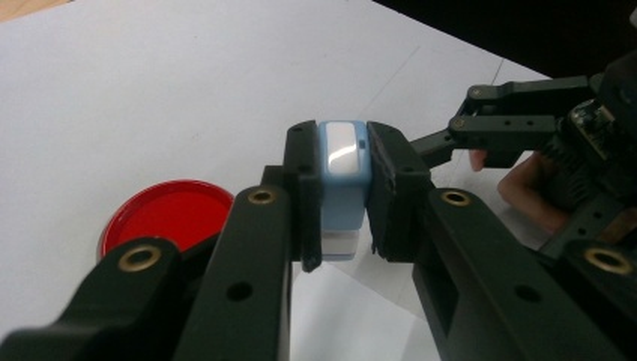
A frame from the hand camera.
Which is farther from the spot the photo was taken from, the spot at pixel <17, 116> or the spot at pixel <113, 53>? the spot at pixel <113, 53>
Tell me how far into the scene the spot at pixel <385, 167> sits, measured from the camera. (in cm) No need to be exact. 9 cm
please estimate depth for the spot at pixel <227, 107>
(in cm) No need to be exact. 26 cm
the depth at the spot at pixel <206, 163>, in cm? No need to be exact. 23 cm
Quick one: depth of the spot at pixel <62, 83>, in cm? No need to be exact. 25 cm
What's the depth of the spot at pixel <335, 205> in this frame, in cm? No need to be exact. 11 cm
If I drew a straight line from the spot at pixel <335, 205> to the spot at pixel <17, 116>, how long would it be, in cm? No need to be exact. 25 cm
